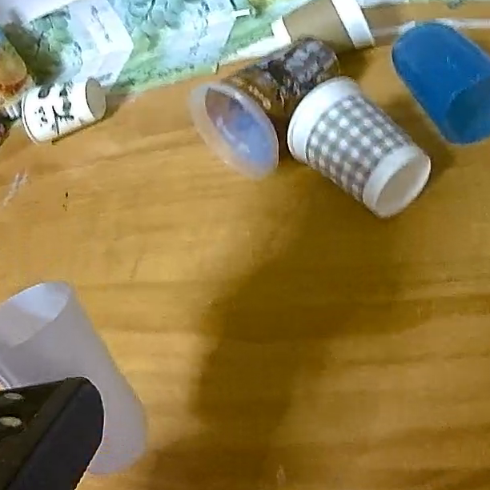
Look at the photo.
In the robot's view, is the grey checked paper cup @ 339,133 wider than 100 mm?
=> no
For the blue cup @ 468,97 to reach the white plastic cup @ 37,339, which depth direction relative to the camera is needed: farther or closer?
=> closer
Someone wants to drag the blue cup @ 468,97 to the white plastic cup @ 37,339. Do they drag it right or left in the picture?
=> left
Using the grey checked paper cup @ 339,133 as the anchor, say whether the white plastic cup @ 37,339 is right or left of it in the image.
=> left
